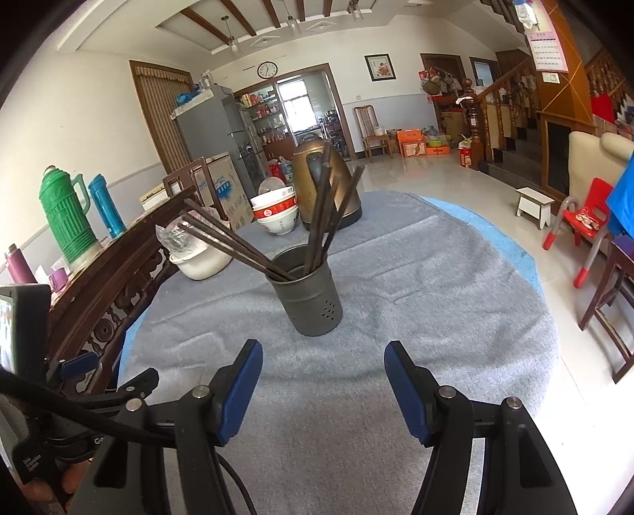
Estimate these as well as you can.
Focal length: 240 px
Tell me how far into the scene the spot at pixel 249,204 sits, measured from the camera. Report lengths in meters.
2.687
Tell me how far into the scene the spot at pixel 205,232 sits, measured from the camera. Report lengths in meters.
0.253
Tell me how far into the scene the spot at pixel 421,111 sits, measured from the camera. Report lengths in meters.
3.568
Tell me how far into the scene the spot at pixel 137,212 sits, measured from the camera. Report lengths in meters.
1.595
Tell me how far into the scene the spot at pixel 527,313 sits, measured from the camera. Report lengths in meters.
0.229
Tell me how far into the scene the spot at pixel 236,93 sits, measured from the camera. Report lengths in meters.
3.319
